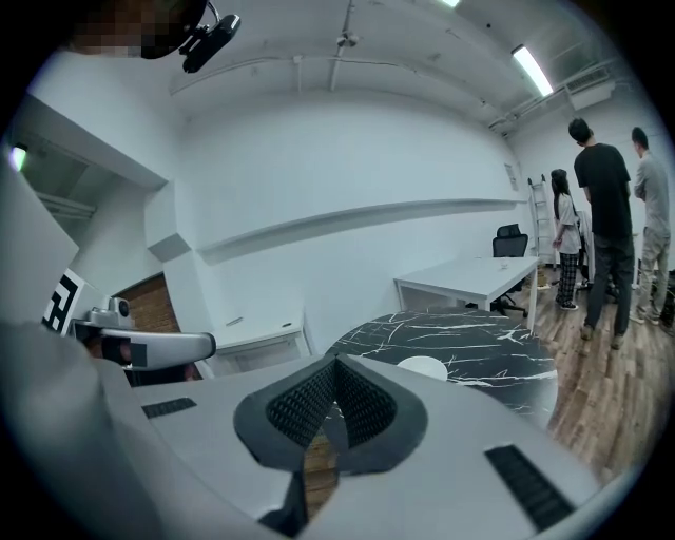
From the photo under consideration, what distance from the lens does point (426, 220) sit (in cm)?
167.4

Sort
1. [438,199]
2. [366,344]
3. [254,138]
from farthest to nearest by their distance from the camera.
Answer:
[438,199] → [254,138] → [366,344]

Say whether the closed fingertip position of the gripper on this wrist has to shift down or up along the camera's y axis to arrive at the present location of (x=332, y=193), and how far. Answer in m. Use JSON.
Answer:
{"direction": "up", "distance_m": 0.766}

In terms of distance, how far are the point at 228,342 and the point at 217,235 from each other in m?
0.90

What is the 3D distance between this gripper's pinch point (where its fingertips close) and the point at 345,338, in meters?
0.68

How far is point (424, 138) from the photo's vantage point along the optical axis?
5.025 ft

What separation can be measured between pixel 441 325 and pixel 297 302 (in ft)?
3.83

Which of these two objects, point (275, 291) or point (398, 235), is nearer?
point (275, 291)

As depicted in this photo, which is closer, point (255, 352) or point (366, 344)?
point (366, 344)

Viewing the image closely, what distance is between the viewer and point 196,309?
3.553 feet

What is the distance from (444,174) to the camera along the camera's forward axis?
1.60 metres

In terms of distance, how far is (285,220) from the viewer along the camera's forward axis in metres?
1.28

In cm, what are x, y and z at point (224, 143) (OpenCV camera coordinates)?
(-112.1, -126.0, 110.1)

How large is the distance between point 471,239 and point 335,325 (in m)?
2.18

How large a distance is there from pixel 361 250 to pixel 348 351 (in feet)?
3.53

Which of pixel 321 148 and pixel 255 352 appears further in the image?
pixel 321 148

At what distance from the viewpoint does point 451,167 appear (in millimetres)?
1623

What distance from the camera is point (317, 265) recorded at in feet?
4.76

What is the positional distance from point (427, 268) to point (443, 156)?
1527mm

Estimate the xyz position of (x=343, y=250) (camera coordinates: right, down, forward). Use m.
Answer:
(0.044, -0.207, 1.491)

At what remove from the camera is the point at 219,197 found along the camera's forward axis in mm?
1153

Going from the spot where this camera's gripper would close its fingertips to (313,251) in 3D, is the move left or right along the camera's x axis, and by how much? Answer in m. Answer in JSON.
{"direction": "left", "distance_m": 0.220}

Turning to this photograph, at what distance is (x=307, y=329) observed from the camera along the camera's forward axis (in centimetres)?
145.4

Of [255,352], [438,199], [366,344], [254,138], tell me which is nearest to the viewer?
[366,344]

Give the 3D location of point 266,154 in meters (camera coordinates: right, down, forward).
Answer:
(-0.671, -1.096, 1.205)

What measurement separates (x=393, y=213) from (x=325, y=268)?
0.93 metres

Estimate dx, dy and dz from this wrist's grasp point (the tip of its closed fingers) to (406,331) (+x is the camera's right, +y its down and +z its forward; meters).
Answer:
(0.305, 0.207, 0.538)
